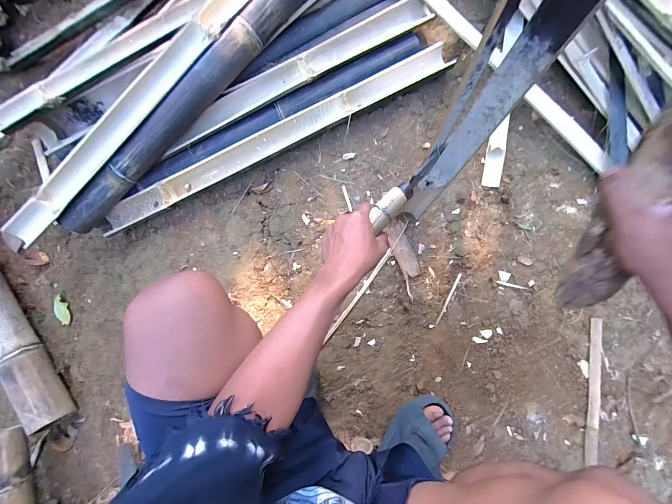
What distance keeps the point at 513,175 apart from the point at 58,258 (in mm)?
1154

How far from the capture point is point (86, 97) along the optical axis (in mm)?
651

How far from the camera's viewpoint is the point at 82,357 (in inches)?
29.50

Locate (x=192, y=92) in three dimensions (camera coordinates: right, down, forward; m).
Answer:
(-0.310, -0.345, 0.633)

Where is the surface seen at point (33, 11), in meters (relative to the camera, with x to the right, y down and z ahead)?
(-0.832, -0.662, 0.803)

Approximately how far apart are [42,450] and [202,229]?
70.7cm

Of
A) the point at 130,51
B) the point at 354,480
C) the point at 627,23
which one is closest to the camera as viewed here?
the point at 354,480

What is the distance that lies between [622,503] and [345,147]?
0.67 metres

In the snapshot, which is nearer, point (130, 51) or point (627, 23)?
point (627, 23)

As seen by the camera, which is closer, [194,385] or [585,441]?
[194,385]

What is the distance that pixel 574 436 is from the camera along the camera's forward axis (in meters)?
0.60

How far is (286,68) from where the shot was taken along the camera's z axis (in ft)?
2.22

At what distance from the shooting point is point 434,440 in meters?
0.57

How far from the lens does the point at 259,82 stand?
2.227ft

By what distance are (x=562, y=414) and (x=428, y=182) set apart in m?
0.56

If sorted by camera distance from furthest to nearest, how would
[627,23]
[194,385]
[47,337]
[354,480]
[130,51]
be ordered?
1. [47,337]
2. [130,51]
3. [627,23]
4. [354,480]
5. [194,385]

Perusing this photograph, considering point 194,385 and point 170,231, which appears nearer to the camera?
point 194,385

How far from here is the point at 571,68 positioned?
62.3cm

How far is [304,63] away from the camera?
668mm

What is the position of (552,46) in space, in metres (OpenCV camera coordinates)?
(0.201, -0.190, 0.271)

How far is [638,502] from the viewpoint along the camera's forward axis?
213 mm

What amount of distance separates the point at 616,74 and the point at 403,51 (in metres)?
0.43

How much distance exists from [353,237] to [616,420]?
704 mm
